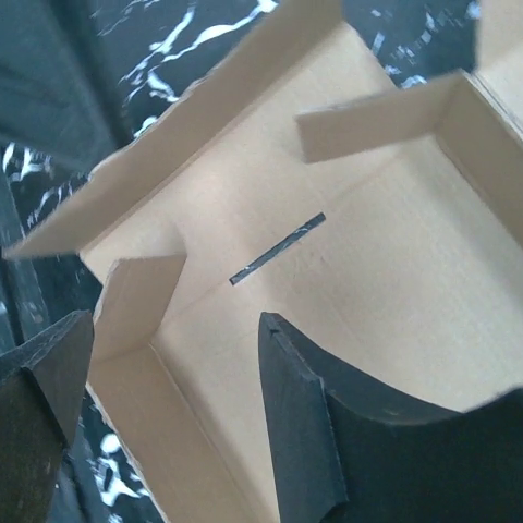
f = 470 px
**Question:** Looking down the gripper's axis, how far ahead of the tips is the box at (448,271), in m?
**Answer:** 0.050 metres

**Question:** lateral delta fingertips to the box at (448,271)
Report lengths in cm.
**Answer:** Right: 12.1 centimetres

